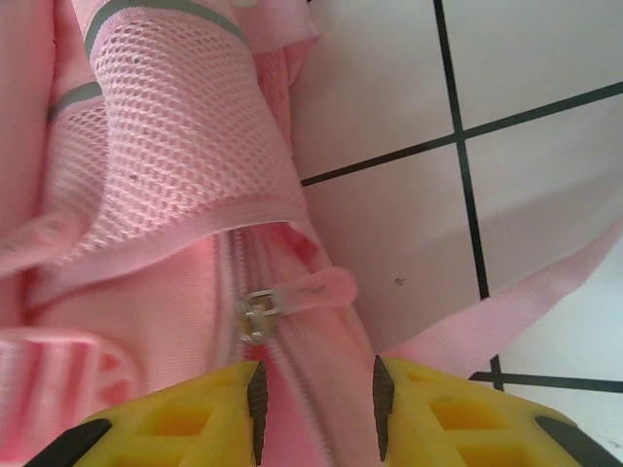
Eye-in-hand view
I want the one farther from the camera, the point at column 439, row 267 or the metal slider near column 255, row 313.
The point at column 439, row 267
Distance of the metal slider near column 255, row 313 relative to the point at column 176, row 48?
0.097 meters
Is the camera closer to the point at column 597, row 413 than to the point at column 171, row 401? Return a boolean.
False
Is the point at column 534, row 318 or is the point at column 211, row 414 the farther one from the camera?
The point at column 534, row 318
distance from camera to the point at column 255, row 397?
0.083 meters
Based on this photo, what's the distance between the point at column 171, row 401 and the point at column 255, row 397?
0.019 meters
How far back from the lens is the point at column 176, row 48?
0.135 meters
